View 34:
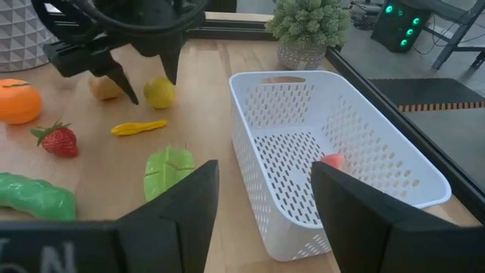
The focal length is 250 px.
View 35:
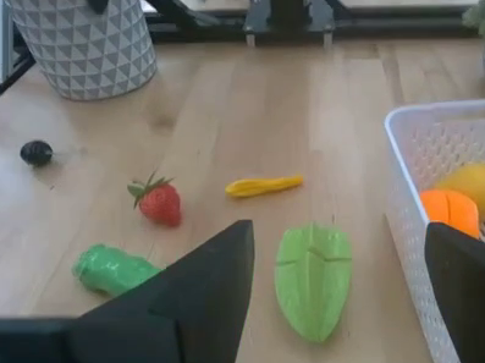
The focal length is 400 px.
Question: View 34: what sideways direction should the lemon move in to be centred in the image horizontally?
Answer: right

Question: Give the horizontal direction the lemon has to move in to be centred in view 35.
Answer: left

